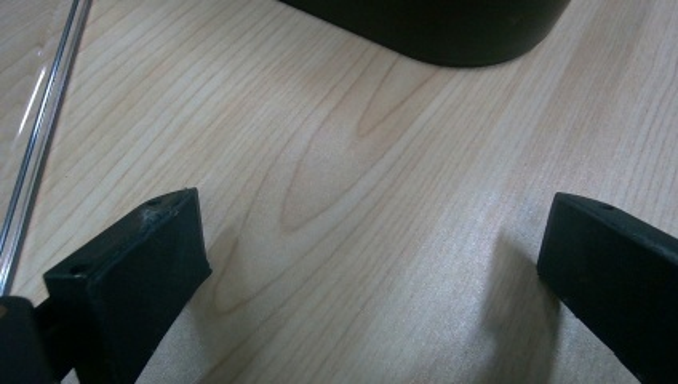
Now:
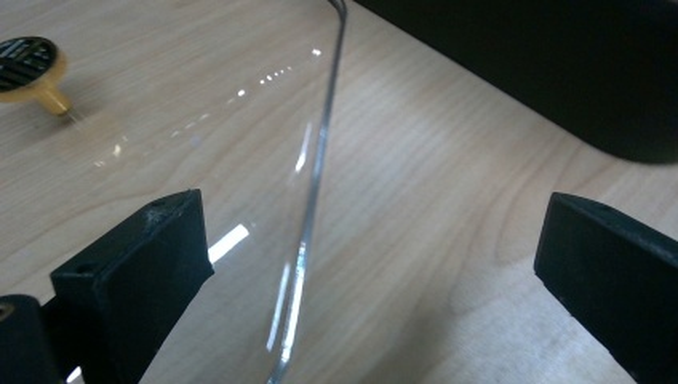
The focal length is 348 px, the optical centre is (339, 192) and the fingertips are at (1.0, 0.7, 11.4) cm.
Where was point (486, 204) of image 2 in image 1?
[272, 154]
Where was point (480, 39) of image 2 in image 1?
out of view
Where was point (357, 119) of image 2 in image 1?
[107, 78]
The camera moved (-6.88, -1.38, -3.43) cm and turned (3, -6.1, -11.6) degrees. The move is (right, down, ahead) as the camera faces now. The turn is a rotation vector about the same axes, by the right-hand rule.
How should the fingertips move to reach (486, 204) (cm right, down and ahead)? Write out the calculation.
In image 1: (272, 154)
Lens distortion: small
Without the rotation = (272, 154) rotated by (-3, 6.1, 11.6) degrees = (317, 164)
Disparity in x = 317 − 486 = -169 px
Pixels from centre = 317 − 339 = -22 px
Depth = (focal length × move right − pixels from centre × move ahead) / disparity = (348 × (-6.88) − (-22) × (-3.43)) / (-169) = (-2394.24 − 75.46) / (-169) = -2469.7 / (-169) = 14.6 cm
Right of the camera = (x − centre x) × depth / focal length = (486 − 339) × 14.6 / 348 = 6.2 cm
Down from the camera = (y − centre y) × depth / focal length = (204 − 192) × 14.6 / 348 = 0.5 cm
Offset = (right, down, depth) − fingertips = (6.2, 0.5, 14.6) − (1.0, 0.7, 11.4) = (5.2, -0.2, 3.2) cm
Between the fingers? no
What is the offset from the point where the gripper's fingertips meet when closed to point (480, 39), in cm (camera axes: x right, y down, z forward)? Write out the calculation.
In image 1: out of view, so can't triangulate
Estimated depth ≈ 16.6 cm
Right of the camera = (x − centre x) × depth / focal length = (480 − 339) × 16.6 / 348 = 6.7 cm
Down from the camera = (y − centre y) × depth / focal length = (39 − 192) × 16.6 / 348 = -7.3 cm
Offset = (right, down, depth) − fingertips = (6.7, -7.3, 16.6) − (1.0, 0.7, 11.4) = (5.7, -8.0, 5.2) cm
Between the fingers? no
